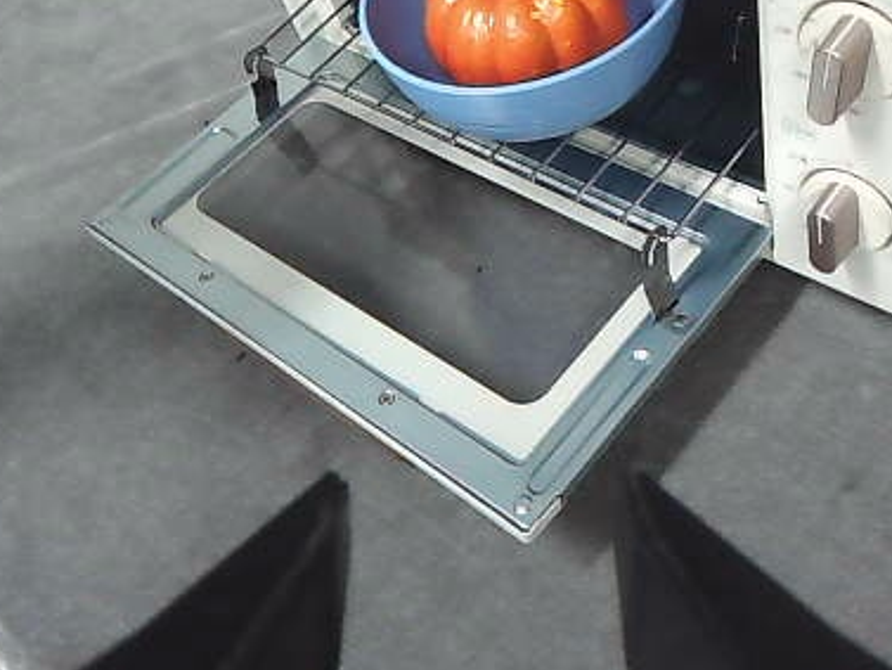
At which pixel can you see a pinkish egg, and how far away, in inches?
Not found
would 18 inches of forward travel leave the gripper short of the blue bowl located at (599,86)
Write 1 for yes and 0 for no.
0
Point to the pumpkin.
(524,1)
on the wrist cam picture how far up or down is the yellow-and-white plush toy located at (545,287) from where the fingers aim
Not in view
